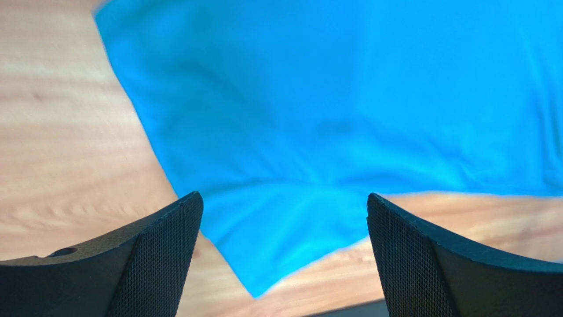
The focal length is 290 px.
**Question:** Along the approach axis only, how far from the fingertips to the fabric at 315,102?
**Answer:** 4.0 inches from the fingertips.

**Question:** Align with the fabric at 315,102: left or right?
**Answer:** right

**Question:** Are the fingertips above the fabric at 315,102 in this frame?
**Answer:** No.

